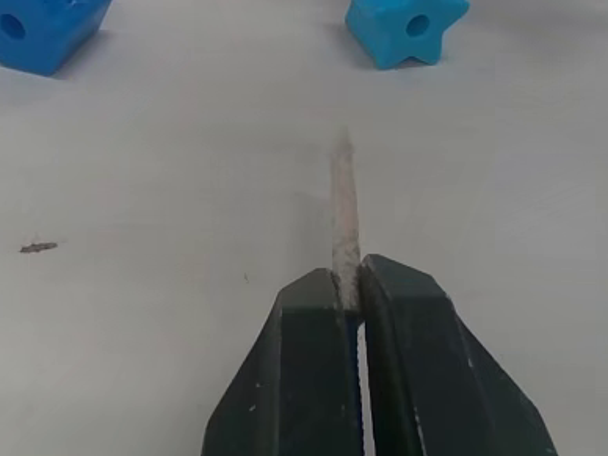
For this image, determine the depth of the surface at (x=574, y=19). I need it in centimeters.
That's 22.7 centimeters.
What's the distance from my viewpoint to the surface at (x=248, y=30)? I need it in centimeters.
Roughly 20.3 centimeters from the viewpoint.
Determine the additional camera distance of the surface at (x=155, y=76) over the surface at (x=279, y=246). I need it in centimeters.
My estimate is 4.3 centimeters.
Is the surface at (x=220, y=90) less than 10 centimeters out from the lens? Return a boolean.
False
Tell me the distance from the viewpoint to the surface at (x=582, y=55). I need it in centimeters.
Around 20.9 centimeters.
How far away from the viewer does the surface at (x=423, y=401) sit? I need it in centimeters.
6.5 centimeters from the camera.
